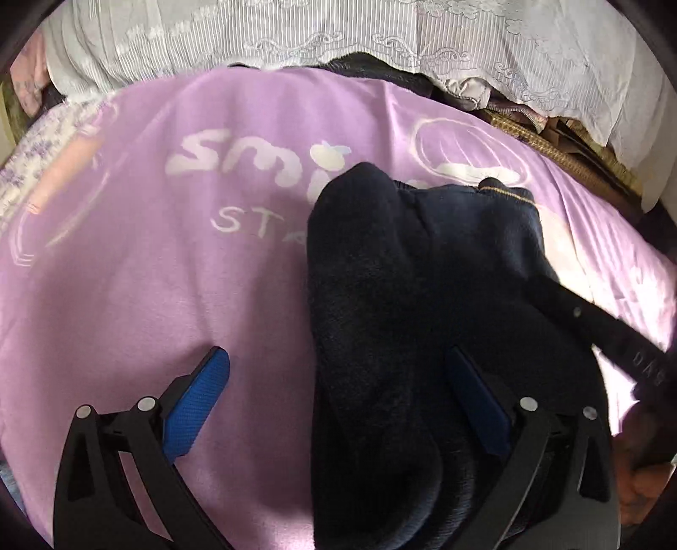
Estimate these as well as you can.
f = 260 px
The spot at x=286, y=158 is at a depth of 0.17 m.
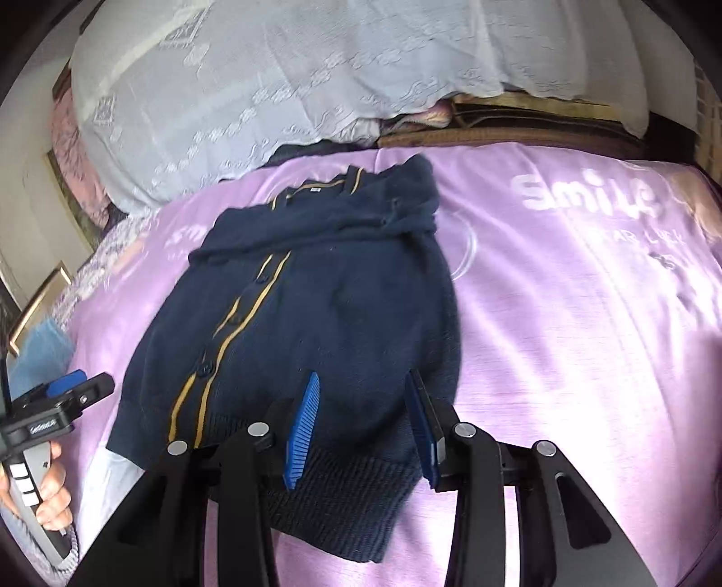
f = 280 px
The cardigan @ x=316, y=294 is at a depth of 0.23 m.
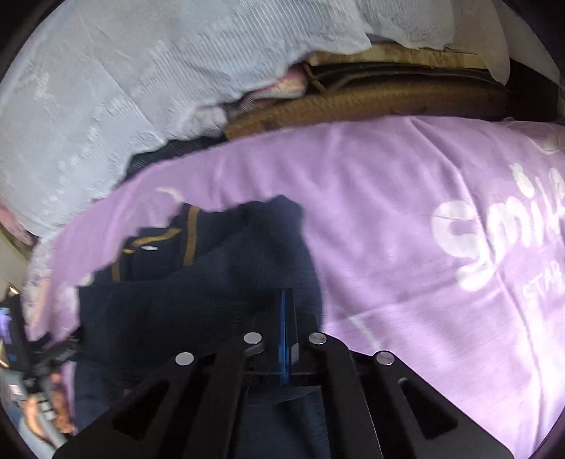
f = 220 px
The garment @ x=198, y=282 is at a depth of 0.16 m.
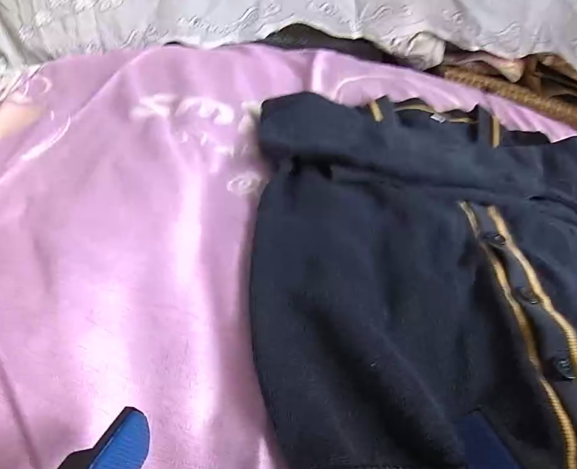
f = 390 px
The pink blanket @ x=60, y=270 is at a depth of 0.20 m.
